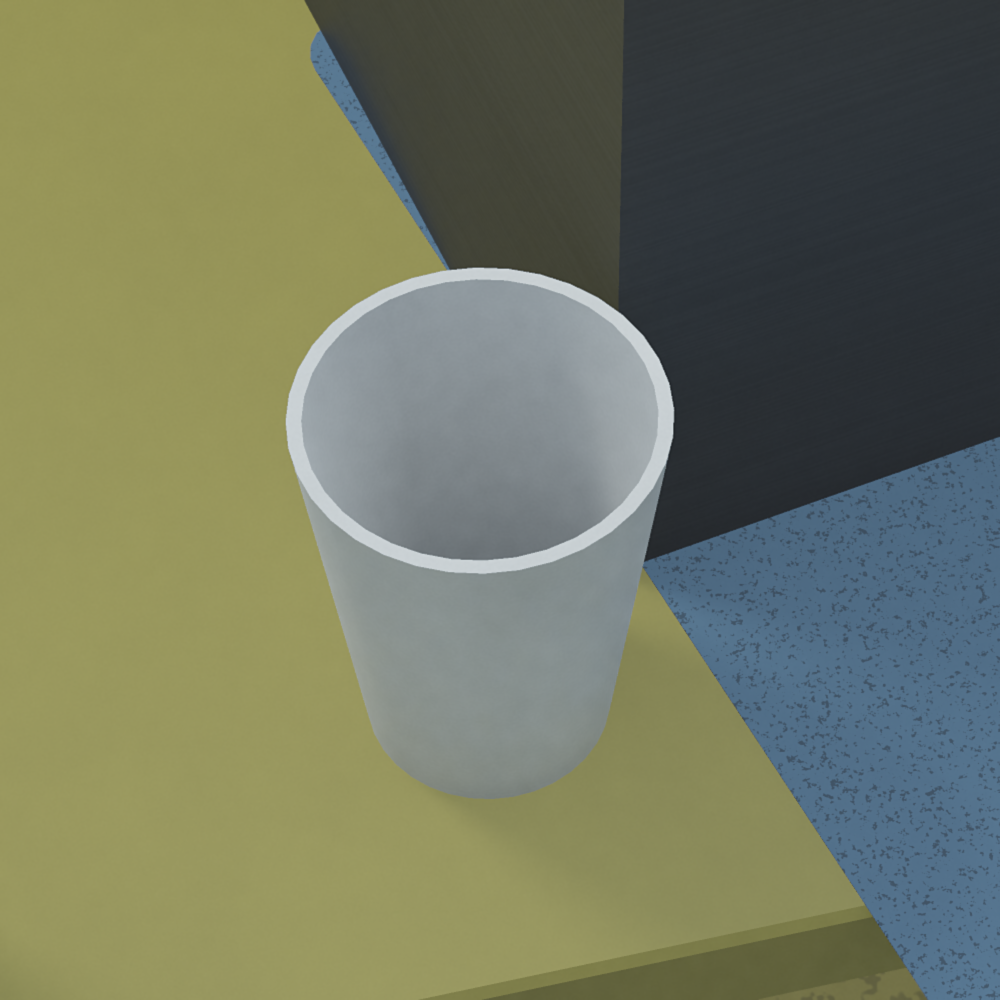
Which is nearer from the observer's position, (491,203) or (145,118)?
(491,203)

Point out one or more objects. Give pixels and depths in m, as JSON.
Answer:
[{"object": "cup", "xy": [482, 472], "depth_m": 0.756}]

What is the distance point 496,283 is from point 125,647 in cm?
13.1

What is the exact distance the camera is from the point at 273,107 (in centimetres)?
88.0

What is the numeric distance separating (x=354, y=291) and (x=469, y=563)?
0.184 metres

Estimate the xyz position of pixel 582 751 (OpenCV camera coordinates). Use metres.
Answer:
(0.018, 0.054, 0.759)

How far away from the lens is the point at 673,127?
682 millimetres

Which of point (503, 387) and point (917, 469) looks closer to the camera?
point (503, 387)

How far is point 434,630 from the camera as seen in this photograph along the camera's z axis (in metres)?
0.694

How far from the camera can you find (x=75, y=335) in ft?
2.747

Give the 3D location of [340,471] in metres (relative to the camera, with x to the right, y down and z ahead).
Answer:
(-0.033, -0.006, 0.727)

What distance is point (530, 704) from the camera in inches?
28.45

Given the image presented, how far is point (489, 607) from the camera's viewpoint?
684 mm

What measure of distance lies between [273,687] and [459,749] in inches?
2.24

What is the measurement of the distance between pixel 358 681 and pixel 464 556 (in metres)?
0.040

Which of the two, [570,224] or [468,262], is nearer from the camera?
[570,224]

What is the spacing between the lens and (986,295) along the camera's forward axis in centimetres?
76.8

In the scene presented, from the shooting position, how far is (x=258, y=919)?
2.432 feet
